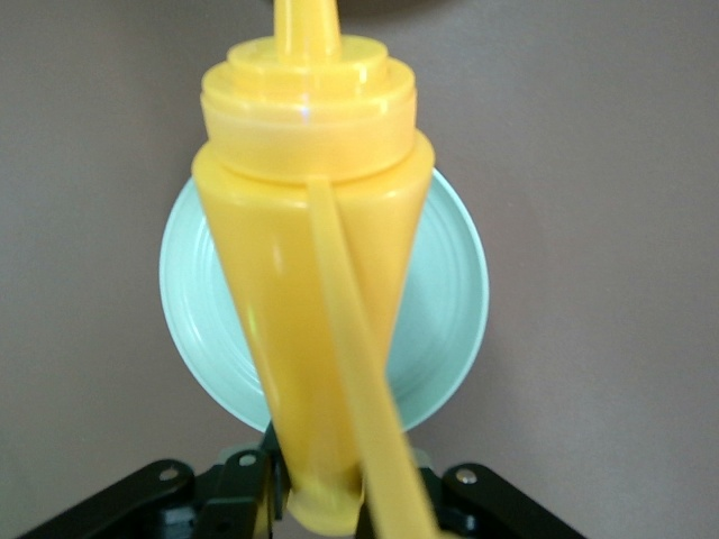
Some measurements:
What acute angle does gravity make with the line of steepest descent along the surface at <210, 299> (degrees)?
67 deg

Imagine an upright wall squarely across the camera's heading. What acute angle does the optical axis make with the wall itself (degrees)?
15 deg

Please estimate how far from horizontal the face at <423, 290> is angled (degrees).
13 deg

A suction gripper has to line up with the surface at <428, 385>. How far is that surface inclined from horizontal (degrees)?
36 deg

